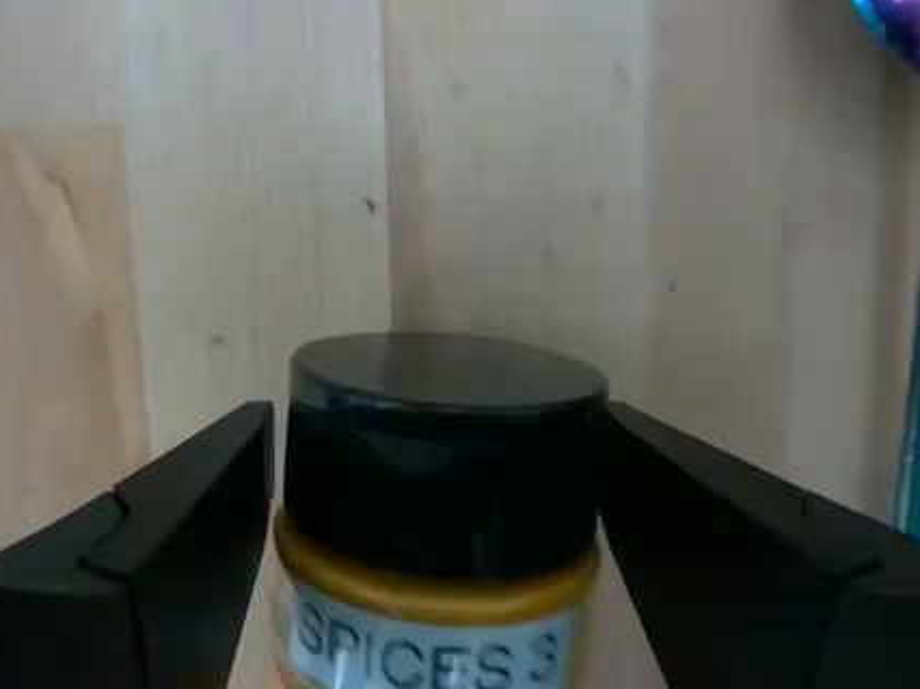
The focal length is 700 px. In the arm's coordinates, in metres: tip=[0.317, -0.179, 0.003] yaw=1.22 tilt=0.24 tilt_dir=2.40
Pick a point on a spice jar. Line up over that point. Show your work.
Spice jar: at (437, 506)
Spot straight below the gripper: (437, 428)
Offset right in the picture ≈ -0.005 m
Offset up in the picture ≈ -0.001 m
Picture right, in the arm's axes = (cos(yaw), sin(yaw)) = (cos(1.22), sin(1.22)) = (0.344, 0.939)
Picture up, in the arm's axes = (-sin(yaw), cos(yaw)) = (-0.939, 0.344)
Move = offset right × picture right + offset up × picture up = -0.005 × (0.344, 0.939) + (-0.001) × (-0.939, 0.344) = (-0.001, -0.005) m
Goal = tip + move = (0.317, -0.179) + (-0.001, -0.005) = (0.316, -0.184) m
Distance to move = √((-0.001)² + (-0.005)²) = 0.005 m
Lined up before moving (within 0.02 m)? 0.005 < 0.02, so yes
